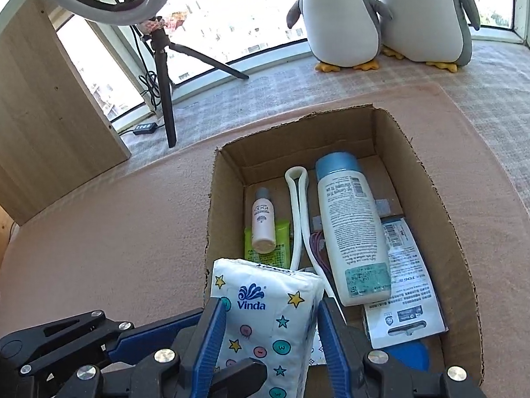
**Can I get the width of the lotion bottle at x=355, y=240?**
1.8 inches.

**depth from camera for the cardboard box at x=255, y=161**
10.9 inches.

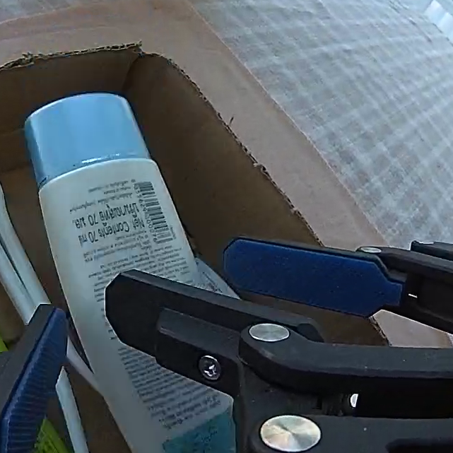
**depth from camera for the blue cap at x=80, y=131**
5.4 inches.

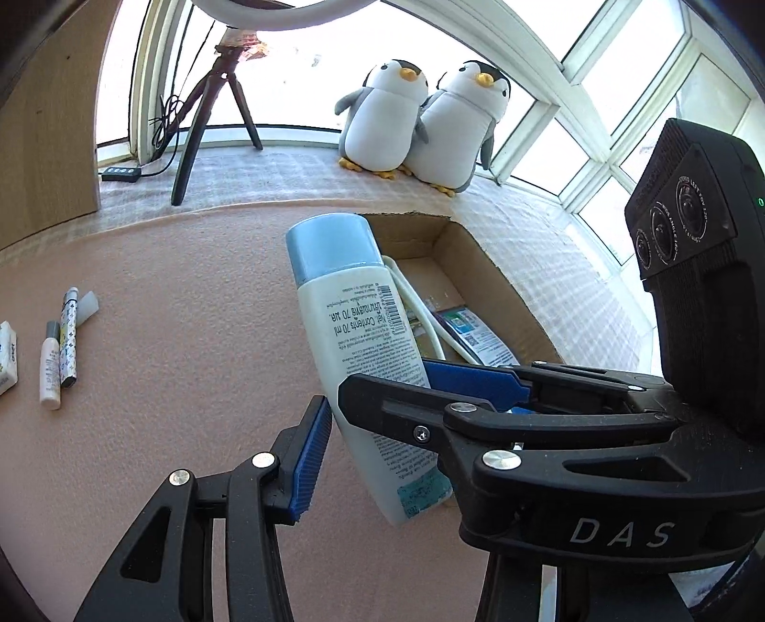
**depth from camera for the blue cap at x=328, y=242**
4.8 inches.

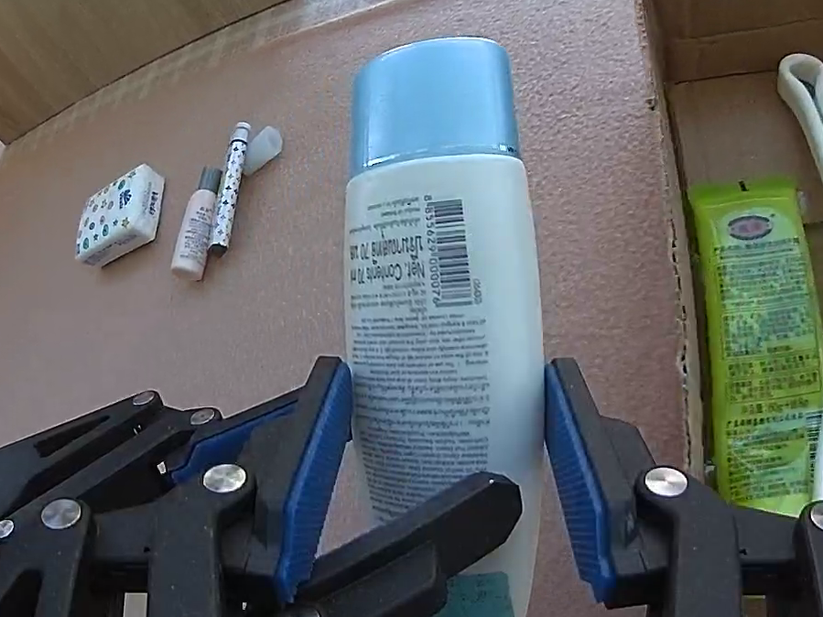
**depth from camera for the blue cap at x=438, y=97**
4.9 inches.

